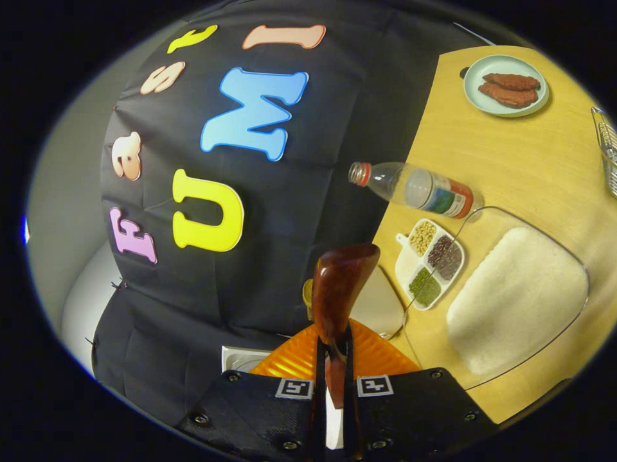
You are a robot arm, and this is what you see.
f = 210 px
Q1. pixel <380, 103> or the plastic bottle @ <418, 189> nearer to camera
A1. The plastic bottle @ <418, 189> is closest.

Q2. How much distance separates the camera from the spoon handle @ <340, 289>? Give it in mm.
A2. Maybe 87 mm.

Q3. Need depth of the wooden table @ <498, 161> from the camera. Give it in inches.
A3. 7.8 in or so.

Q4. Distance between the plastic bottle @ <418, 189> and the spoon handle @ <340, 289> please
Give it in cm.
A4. roughly 19.9 cm

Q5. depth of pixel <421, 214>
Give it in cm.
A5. Looks like 39.6 cm.

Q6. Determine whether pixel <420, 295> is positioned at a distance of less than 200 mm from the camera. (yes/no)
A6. no

